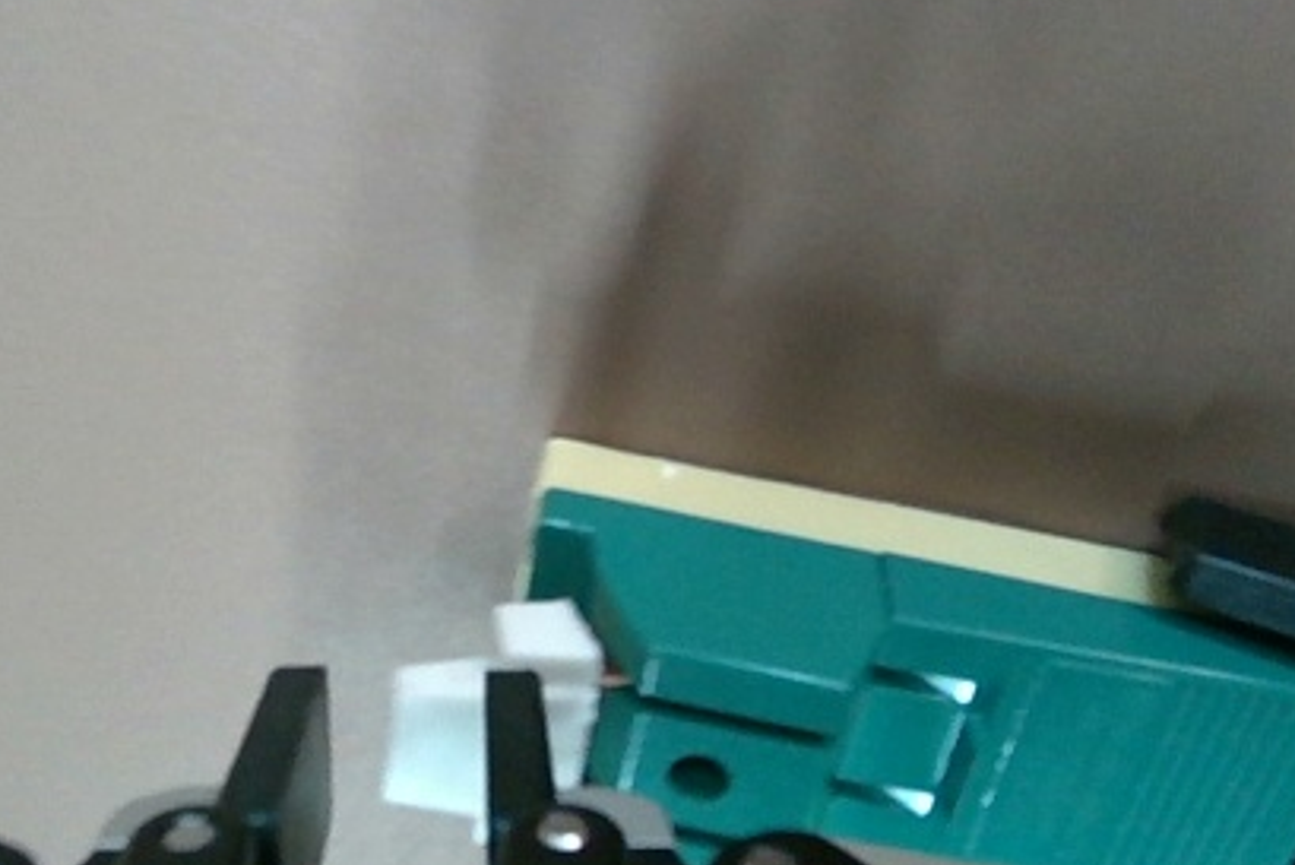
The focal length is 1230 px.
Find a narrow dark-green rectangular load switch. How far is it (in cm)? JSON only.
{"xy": [865, 670], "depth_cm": 16.7}
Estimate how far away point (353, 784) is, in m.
0.239
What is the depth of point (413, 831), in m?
0.241
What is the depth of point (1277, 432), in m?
0.181
